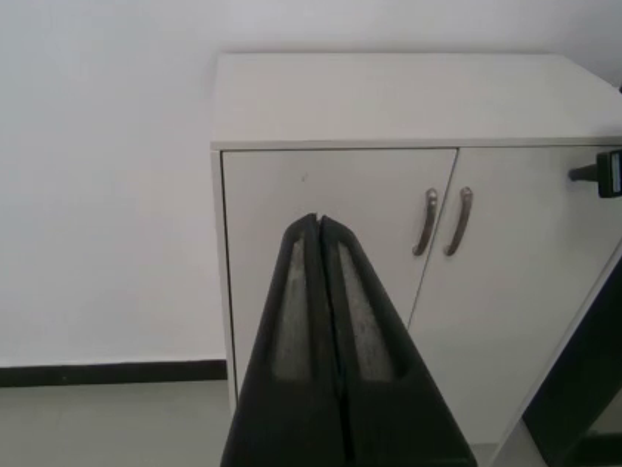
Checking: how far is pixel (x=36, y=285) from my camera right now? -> Approximately 93.5 cm
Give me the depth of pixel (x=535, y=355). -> Approximately 79.4 cm
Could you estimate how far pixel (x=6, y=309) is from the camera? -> Approximately 96.3 cm
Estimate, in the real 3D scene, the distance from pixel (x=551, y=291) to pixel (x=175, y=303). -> Approximately 70.4 cm
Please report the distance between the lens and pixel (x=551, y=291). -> Approximately 70.0 cm
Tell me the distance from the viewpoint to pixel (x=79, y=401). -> Approximately 109.3 cm
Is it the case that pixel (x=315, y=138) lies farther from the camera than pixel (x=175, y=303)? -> Nope
